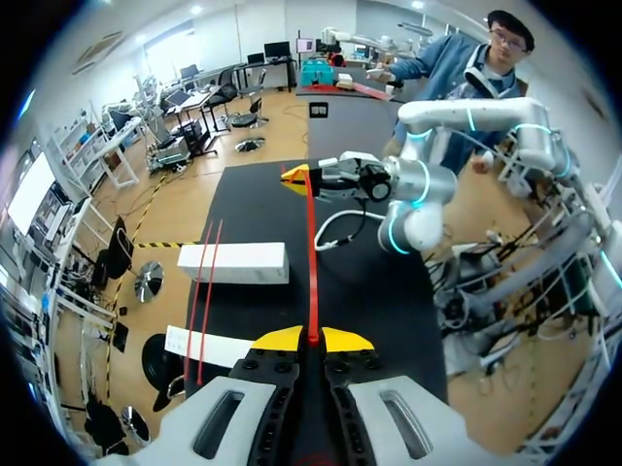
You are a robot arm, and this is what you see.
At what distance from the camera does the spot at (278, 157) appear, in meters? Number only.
2.12
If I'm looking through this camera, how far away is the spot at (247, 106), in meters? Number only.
3.07
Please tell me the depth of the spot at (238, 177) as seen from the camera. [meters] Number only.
0.77
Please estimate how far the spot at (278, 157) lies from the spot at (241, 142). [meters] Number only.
0.63
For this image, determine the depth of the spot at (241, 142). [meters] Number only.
2.27
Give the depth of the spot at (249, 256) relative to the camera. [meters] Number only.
0.45
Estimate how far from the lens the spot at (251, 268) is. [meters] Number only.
0.44
